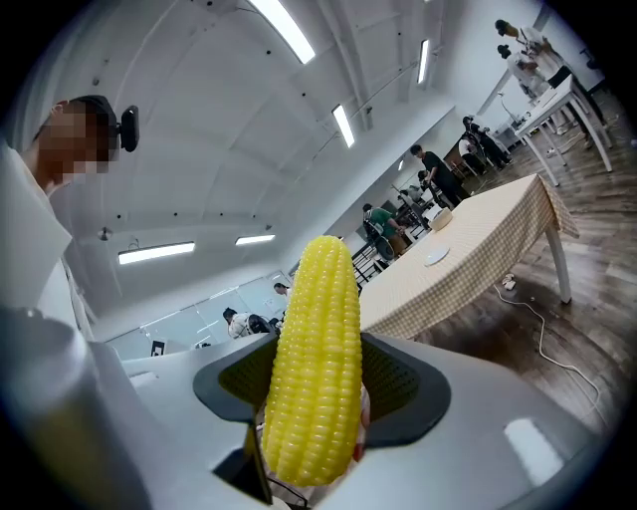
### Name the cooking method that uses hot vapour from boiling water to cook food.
Steaming

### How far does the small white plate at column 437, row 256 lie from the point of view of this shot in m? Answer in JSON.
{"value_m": 0.63}

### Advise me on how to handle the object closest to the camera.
Grip it gently around the middle.

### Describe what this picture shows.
A gripper holds a yellow ear of corn in a large room with a cloth-covered table, a wooden-look floor and several people working in the background.

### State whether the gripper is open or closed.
The gripper is partly open, with its jaws around an object.

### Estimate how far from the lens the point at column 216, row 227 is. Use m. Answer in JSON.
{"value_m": 3.04}

